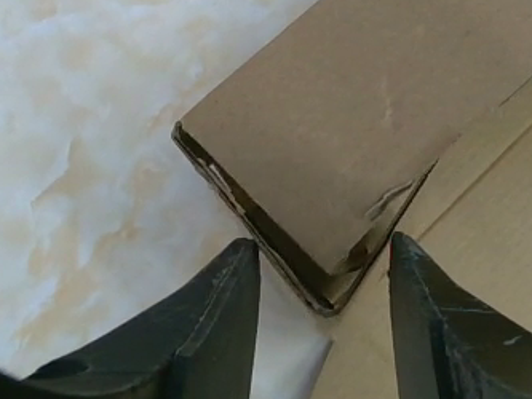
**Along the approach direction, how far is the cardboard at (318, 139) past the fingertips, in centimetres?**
0.9cm

